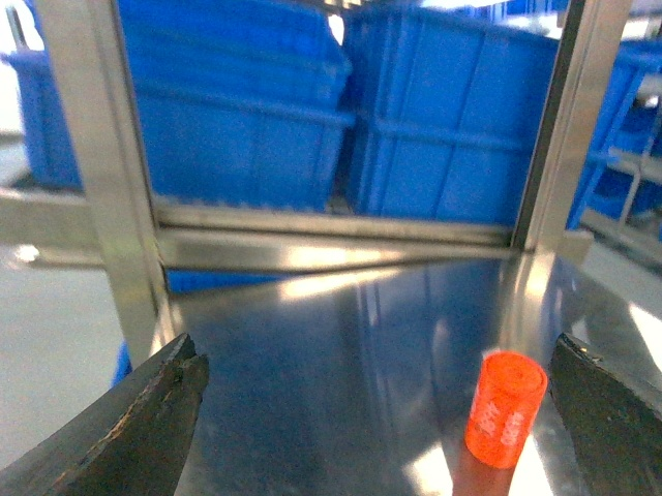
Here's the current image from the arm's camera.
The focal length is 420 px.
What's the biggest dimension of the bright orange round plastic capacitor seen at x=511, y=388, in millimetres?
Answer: 92
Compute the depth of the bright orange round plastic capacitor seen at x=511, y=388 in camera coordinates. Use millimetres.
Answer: 300
